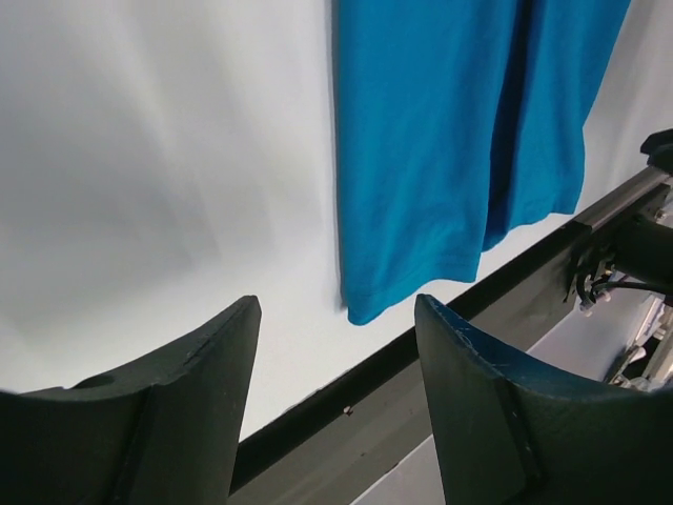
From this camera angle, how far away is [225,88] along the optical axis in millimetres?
136

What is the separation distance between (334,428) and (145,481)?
223 millimetres

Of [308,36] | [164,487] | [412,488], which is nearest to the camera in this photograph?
[164,487]

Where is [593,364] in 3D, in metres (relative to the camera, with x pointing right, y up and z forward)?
(0.444, -0.200, 0.696)

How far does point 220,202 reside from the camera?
0.503ft

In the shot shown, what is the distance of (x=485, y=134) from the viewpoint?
212mm

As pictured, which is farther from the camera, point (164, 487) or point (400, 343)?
point (400, 343)

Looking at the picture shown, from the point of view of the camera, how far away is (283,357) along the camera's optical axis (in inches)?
8.40

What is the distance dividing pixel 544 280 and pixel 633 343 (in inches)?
26.36

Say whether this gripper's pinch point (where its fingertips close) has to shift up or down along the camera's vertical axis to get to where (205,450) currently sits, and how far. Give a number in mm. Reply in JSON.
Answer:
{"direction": "down", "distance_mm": 27}

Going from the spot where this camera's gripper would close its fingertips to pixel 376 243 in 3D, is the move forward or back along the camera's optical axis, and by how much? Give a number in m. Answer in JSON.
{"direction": "forward", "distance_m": 0.058}

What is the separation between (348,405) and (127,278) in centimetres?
17.9

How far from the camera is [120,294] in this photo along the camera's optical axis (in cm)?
14.5

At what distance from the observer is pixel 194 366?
83mm

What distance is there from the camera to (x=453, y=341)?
0.328ft

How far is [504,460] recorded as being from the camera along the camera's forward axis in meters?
0.070

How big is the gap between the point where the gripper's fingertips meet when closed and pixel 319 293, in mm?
59

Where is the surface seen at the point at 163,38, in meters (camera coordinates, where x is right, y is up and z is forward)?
(-0.051, 0.062, 0.120)

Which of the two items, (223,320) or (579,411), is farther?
(223,320)

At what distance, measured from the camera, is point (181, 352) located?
0.090m

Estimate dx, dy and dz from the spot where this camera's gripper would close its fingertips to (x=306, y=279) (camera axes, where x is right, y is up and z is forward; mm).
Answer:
(-13, 4, 49)

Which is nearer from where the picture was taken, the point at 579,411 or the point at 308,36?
the point at 579,411

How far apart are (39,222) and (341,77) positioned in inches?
4.48

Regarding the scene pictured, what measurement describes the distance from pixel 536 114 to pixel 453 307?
148 millimetres

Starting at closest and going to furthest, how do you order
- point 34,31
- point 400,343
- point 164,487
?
point 164,487 → point 34,31 → point 400,343

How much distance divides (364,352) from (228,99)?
175mm

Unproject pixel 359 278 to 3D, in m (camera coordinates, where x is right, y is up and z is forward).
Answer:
(0.011, -0.014, 0.211)
